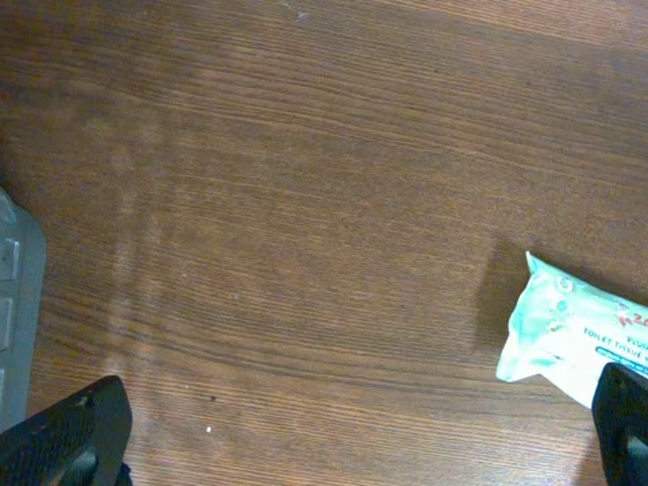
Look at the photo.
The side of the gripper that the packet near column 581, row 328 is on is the right.
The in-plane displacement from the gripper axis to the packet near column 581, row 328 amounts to 14.0 centimetres to the right and 9.1 centimetres down.
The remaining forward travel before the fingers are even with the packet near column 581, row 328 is 14.5 centimetres.
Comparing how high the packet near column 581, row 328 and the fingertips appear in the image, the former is higher.
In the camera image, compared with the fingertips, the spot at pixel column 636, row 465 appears lower.
